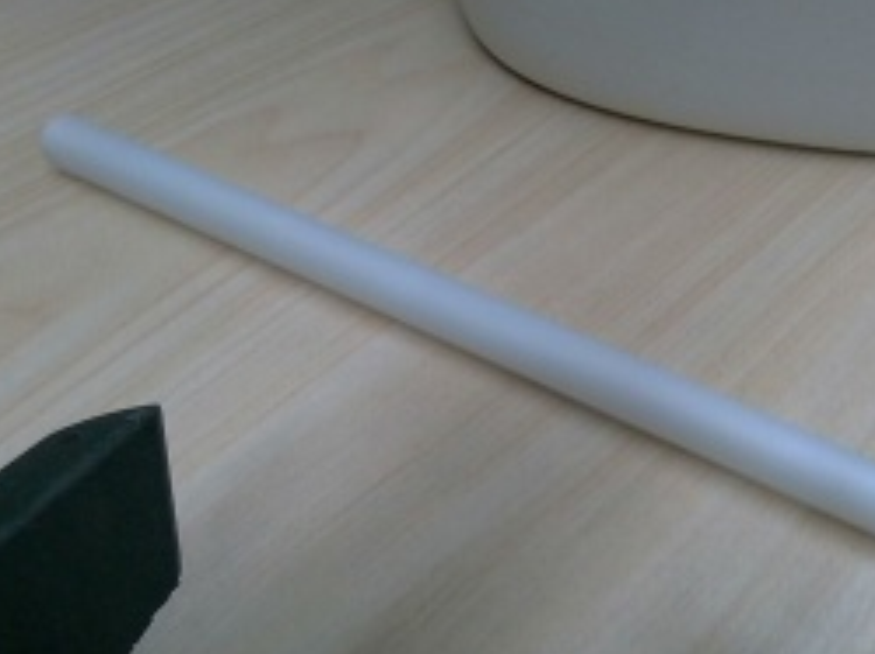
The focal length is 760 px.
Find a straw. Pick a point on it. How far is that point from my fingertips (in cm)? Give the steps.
Where the fingertips would meet: at (545, 424), depth ≈ 11.2 cm
Straw: at (470, 323), depth ≈ 14.8 cm
Forward = object depth − fingertip depth = 14.8 − 11.2 = 3.6 cm
Right of the fingertips ≈ -1.1 cm
Down from the fingertips ≈ -1.8 cm
Total distance = √(forward² + right² + down²) = √(3.6² + (-1.1)² + (-1.8)²) = 4.2 cm
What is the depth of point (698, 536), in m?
0.13
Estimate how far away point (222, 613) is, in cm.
12.4
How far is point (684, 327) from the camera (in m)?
0.16
